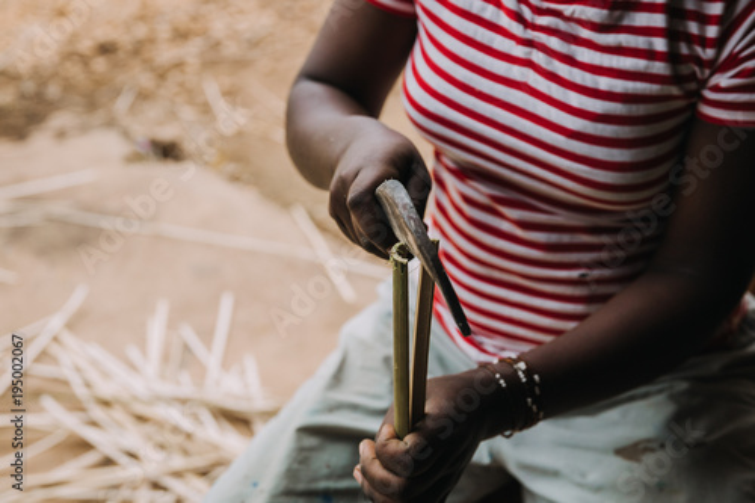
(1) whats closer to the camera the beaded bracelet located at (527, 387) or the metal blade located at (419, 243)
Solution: the metal blade
